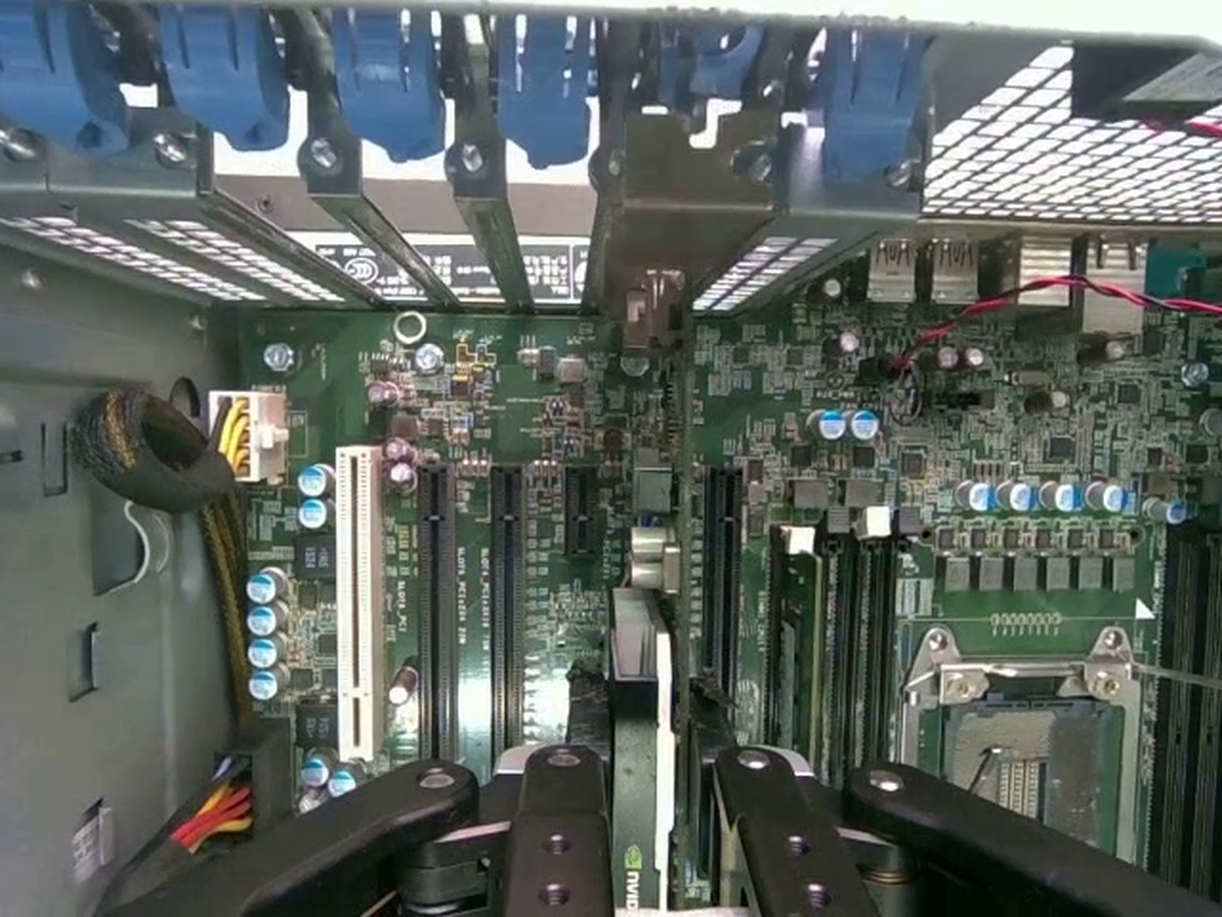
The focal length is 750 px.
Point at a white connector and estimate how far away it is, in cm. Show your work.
Pixel: (264, 434)
Endpoints: (248, 392), (248, 482)
Span in pixels = 482 − 392 = 90 px
Actual span ≈ 2.3 cm
Distance = focal length × actual span ÷ span in pixels = 750 × 2.3 ÷ 90 = 19.2 cm
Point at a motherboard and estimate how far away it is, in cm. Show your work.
Pixel: (898, 553)
Endpoints: (253, 603), (1165, 577)
Span in pixels = √((1165 − 253)² + (603 − 577)²) = 912 px
Actual span ≈ 27.1 cm
Distance = focal length × actual span ÷ span in pixels = 750 × 27.1 ÷ 912 = 22.3 cm
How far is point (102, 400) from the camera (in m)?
0.15
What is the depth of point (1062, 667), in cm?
22.5
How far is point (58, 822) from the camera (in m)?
0.15
